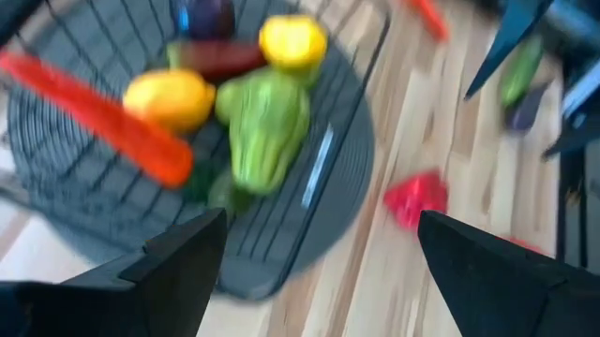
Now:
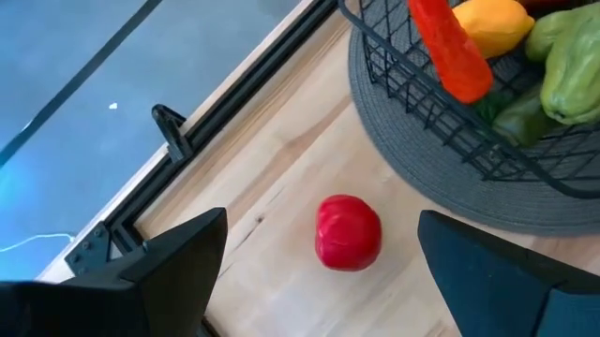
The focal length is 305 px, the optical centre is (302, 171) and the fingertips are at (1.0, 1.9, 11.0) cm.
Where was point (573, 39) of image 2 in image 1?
[239, 119]
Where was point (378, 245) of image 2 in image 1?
out of view
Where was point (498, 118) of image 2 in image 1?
[209, 193]
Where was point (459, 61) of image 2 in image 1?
[148, 150]
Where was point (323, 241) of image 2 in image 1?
out of view
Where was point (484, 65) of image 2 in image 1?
[178, 147]
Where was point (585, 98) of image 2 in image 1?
[260, 176]
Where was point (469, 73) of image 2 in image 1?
[165, 158]
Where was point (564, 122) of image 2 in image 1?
[257, 192]
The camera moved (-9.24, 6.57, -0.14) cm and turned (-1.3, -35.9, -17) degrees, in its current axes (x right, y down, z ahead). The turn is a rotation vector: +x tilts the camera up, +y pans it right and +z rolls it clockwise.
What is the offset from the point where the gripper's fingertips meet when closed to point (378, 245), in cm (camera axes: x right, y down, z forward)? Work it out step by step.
In image 1: out of view, so can't triangulate
Depth by eye ≈ 26.8 cm
Right of the camera = (x - centre x) · depth / focal length = (378 - 302) · 26.8 / 305 = 6.7 cm
Down from the camera = (y - centre y) · depth / focal length = (245 - 171) · 26.8 / 305 = 6.5 cm
From the fingertips = (right, down, depth) - fingertips = (6.7, 6.5, 26.8) - (1.0, 1.9, 11.0) = (5.7, 4.6, 15.8) cm
Between the fingers? no
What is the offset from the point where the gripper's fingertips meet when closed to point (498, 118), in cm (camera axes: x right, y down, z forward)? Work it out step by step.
In image 1: (209, 193)
Lens distortion: small
Without the rotation = (209, 193) rotated by (1.3, 35.9, 17) degrees = (402, 187)
Parallax in x = 402 - 498 = -96 px
Pixels from centre = 402 - 302 = 100 px
Depth = (focal length · move right - pixels from centre · move ahead) / parallax = (305 · (-9.24) - 100 · (-0.14)) / (-96) = (-2818.2 - (-14)) / (-96) = -2804.2 / (-96) = 29.2 cm
Right of the camera ≈ 19.0 cm
Down from the camera ≈ -5.2 cm
From the fingertips = (right, down, depth) - fingertips = (19.0, -5.2, 29.2) - (1.0, 1.9, 11.0) = (18.0, -7.1, 18.2) cm
Between the fingers? no
